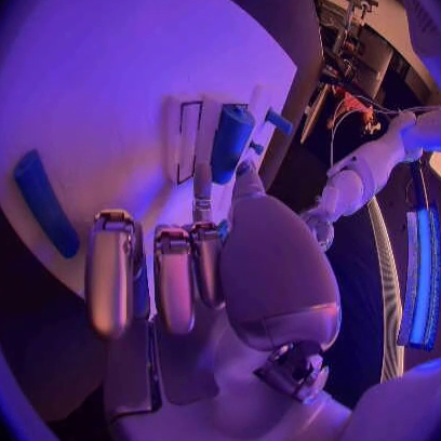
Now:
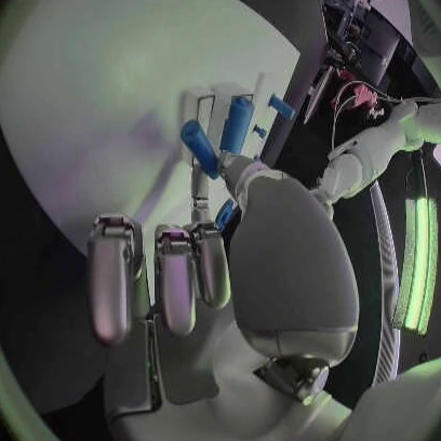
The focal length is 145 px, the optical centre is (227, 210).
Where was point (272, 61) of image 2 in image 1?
[269, 72]
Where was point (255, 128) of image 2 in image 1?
[251, 143]
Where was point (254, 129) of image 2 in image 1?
[250, 144]
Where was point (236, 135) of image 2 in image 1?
[227, 148]
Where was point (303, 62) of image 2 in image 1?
[300, 76]
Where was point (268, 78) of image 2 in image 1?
[264, 90]
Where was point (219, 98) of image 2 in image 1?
[208, 106]
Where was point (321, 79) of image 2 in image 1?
[318, 98]
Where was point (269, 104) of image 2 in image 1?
[266, 118]
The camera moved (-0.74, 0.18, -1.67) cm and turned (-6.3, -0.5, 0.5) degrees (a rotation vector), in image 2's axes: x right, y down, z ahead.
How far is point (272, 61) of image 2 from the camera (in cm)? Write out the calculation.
In image 1: (269, 72)
Lens distortion: too large to triangulate
Depth by eye ~ 15.1 cm
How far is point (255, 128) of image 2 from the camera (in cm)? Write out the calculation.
In image 1: (251, 143)
Lens distortion: too large to triangulate
Depth by eye ~ 21.2 cm
